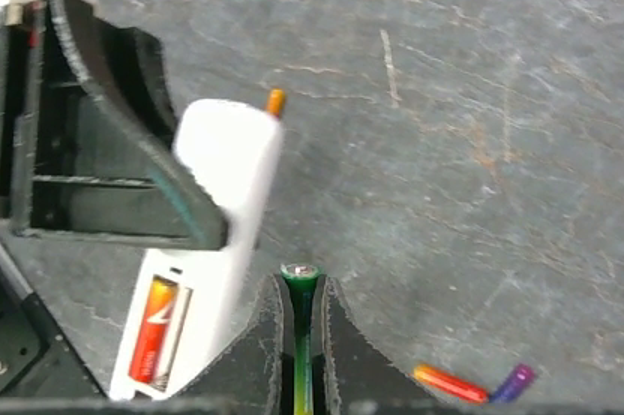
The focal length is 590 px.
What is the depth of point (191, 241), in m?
0.221
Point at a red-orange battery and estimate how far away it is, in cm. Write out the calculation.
Location: (162, 292)
Edge pixels: (139, 381), (167, 280)
Size in the image = sqrt((167 - 139)^2 + (381 - 280)^2) = 105 px
Real size ≈ 4.4 cm
Distance = focal length * real size / size in the image = 590 * 4.4 / 105 = 24.7 cm
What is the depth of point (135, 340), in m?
0.239
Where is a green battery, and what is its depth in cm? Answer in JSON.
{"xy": [300, 277], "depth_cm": 14.1}
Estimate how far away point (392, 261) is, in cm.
38.6
